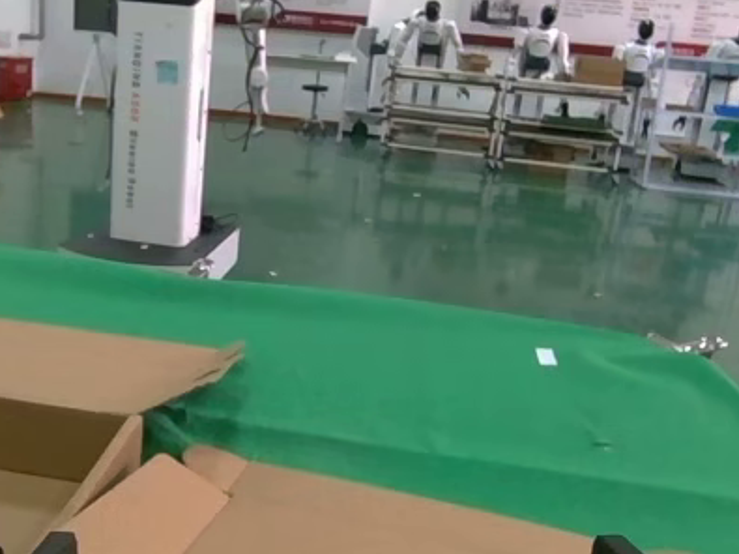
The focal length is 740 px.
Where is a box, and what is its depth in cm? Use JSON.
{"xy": [594, 70], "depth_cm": 583.7}
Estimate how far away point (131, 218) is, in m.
2.63
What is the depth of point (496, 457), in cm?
52.4
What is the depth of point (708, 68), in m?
5.61
